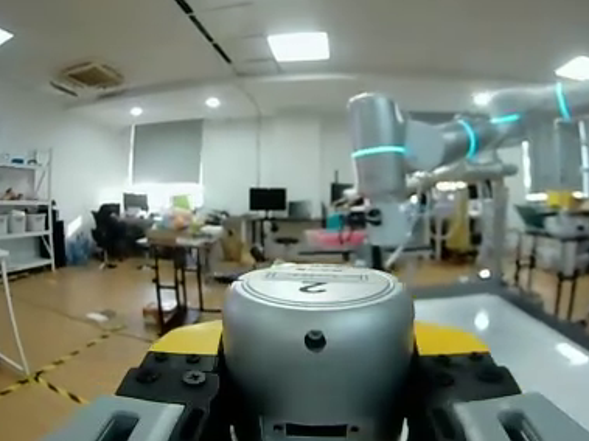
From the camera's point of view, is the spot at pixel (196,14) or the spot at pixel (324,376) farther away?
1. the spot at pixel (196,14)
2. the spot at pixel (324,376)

1

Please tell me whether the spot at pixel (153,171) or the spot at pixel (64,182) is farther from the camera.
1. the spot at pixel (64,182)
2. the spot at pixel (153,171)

2

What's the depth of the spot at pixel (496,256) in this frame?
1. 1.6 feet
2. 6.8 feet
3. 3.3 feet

2

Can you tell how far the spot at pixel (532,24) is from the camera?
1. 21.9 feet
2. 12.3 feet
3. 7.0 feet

3

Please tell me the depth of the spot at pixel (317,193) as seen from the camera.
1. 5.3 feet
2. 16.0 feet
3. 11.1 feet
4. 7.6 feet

2

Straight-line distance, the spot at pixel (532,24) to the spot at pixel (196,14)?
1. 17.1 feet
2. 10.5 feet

2

